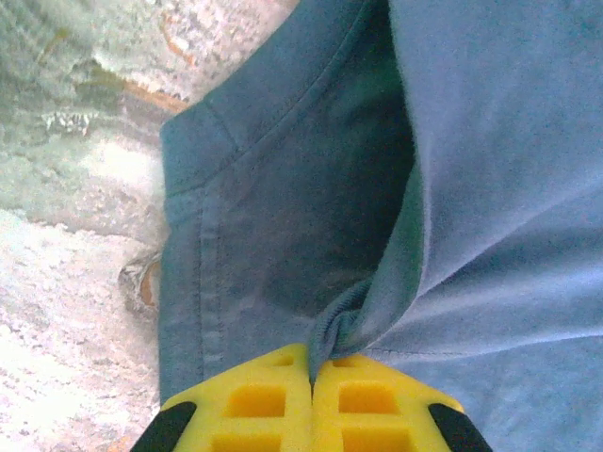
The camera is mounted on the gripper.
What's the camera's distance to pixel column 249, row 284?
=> 12.4 cm
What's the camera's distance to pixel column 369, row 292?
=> 9.5 cm
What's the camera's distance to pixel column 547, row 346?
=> 15.9 cm
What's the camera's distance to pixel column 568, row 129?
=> 12.9 cm
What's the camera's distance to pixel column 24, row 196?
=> 10.5 cm
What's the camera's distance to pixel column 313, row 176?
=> 12.4 cm
